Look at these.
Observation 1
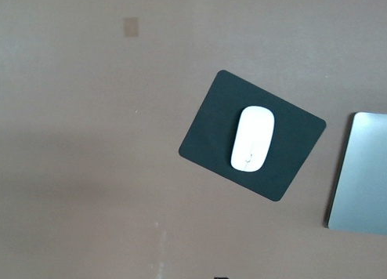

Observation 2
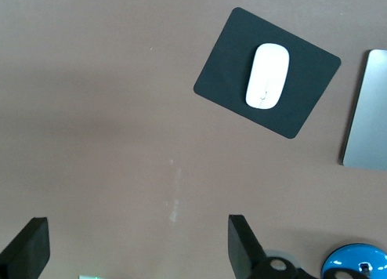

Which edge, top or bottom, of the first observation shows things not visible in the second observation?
Top

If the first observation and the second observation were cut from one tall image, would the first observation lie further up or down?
Up

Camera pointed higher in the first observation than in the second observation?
Yes

